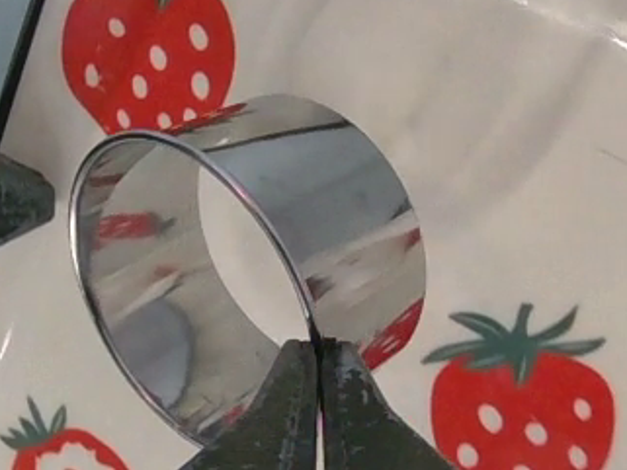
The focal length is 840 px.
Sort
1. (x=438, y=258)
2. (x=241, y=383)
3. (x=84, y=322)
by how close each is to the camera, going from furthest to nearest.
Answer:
(x=84, y=322), (x=438, y=258), (x=241, y=383)

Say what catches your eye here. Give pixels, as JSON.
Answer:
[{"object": "shiny metal ring", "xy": [243, 262]}]

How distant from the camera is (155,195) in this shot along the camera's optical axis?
0.565 ft

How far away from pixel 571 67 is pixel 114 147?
105mm

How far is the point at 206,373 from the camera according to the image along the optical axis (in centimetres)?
18.4

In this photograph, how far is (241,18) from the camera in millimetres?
214

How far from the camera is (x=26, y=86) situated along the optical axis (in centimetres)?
23.2

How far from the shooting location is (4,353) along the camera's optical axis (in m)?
0.255

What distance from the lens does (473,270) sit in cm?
20.9

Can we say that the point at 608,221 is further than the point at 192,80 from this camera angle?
No

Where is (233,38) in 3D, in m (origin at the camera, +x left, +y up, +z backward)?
(0.020, 0.050, -0.215)

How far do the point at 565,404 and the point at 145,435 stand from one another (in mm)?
120

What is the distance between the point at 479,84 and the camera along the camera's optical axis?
20.0 centimetres

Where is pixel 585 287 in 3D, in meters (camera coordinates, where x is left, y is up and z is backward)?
(-0.065, -0.013, -0.202)

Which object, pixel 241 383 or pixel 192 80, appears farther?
pixel 192 80

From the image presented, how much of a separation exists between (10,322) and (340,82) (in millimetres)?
125

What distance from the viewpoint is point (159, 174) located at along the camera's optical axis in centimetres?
17.0
